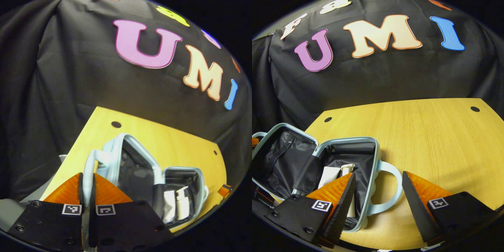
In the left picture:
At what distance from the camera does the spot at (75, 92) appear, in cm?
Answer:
Estimated at 62.7 centimeters.
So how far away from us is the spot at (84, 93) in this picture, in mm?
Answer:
It's roughly 626 millimeters from the lens.
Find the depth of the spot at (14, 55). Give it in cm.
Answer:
Around 21.7 centimeters.
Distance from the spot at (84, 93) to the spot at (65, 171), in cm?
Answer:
I get 52.9 centimeters.
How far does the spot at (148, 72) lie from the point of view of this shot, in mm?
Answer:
Its depth is about 513 millimeters.
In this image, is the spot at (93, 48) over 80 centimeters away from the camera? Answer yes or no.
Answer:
No
